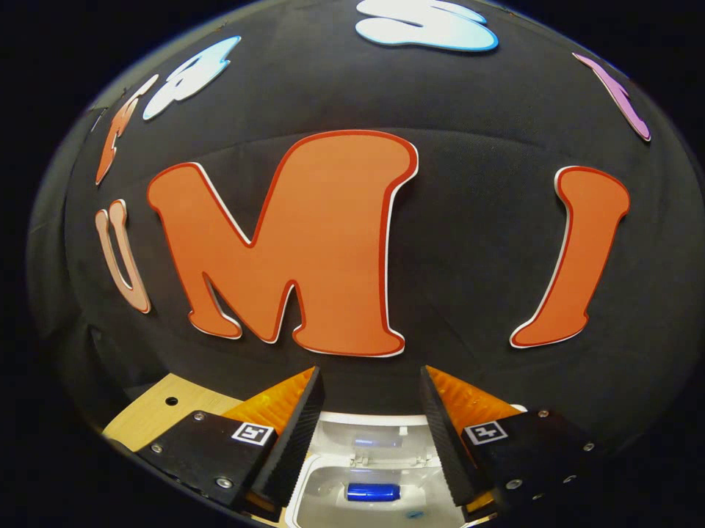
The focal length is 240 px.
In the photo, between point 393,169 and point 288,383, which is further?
point 393,169

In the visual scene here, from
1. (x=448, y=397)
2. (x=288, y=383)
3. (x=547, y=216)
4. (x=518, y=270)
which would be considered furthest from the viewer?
(x=518, y=270)

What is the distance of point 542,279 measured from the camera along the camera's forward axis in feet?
0.682

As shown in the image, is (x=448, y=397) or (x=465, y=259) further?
(x=465, y=259)

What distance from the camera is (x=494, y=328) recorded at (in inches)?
9.67

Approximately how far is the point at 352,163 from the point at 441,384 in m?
0.201

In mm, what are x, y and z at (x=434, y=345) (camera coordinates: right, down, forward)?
(103, 118, 268)

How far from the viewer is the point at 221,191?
0.218 m

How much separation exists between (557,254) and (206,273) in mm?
429

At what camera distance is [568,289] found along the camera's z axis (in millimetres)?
204

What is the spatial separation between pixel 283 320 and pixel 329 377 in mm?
147

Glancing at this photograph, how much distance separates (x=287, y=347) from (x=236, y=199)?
0.230 m

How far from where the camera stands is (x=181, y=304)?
31.6 cm

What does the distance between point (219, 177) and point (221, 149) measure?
0.039 meters

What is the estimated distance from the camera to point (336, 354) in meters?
0.288

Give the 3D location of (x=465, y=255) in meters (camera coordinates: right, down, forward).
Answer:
(0.111, -0.010, 0.213)

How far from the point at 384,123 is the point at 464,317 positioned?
0.246 meters

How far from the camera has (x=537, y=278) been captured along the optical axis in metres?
0.209

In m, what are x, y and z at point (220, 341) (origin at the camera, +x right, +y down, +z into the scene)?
(-0.232, 0.149, 0.342)

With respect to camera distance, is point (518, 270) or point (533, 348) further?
point (533, 348)

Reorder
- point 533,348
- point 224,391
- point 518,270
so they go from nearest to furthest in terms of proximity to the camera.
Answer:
1. point 518,270
2. point 533,348
3. point 224,391

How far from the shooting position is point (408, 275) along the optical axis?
0.229m

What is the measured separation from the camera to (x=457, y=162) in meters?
0.178
